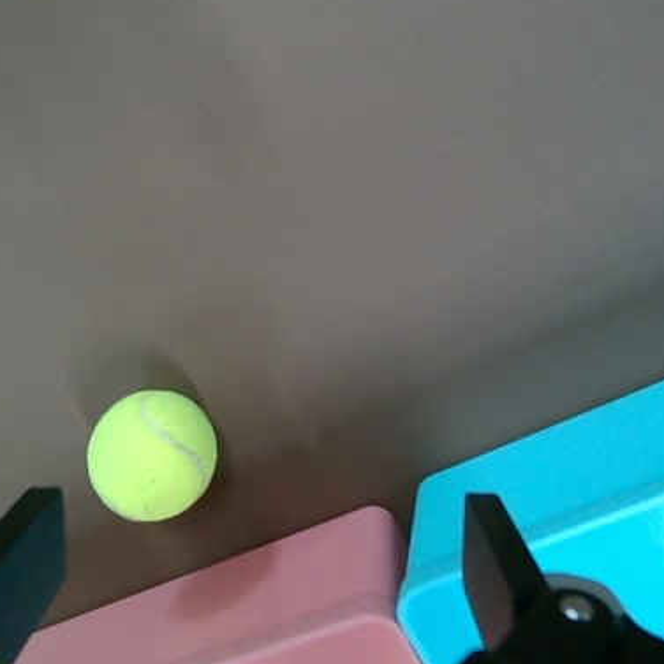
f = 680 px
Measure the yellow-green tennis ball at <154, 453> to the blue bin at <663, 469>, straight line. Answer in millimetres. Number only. 231
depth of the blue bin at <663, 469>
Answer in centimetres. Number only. 27.1
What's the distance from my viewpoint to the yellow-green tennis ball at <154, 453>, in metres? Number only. 0.340
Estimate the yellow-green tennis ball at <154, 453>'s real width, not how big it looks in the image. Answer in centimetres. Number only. 6.8
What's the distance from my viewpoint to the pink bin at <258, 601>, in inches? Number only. 13.2
